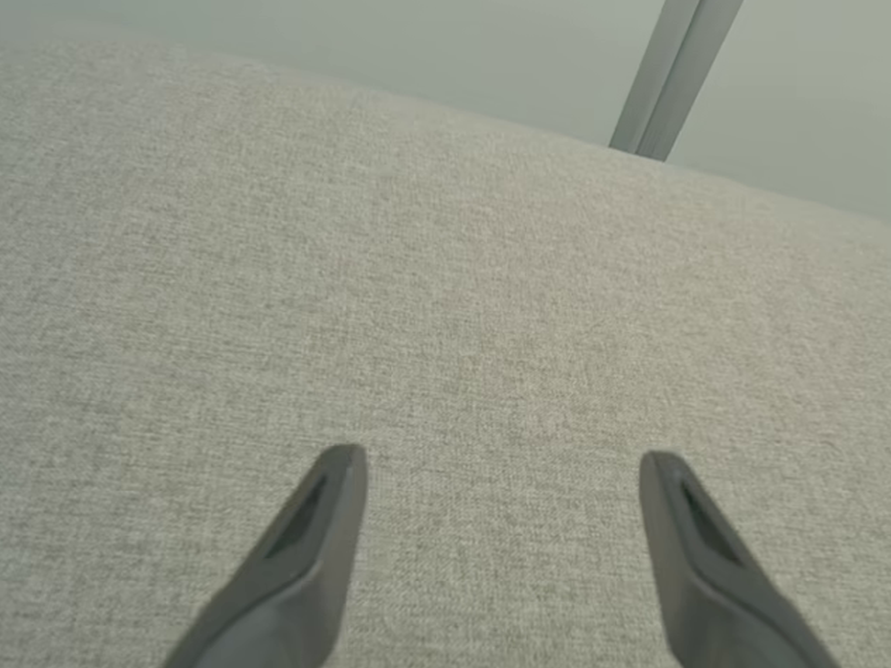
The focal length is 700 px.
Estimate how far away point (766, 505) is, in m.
0.187
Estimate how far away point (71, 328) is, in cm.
16.4
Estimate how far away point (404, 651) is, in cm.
13.5
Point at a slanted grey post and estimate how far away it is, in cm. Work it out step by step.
Location: (684, 48)
Edges: (652, 31), (714, 61)
Apparent size = sqrt((714 - 652)^2 + (61 - 31)^2) = 69 px
Physical size ≈ 6.0 cm
Depth = focal length * physical size / apparent size = 700 * 6.0 / 69 = 60.9 cm
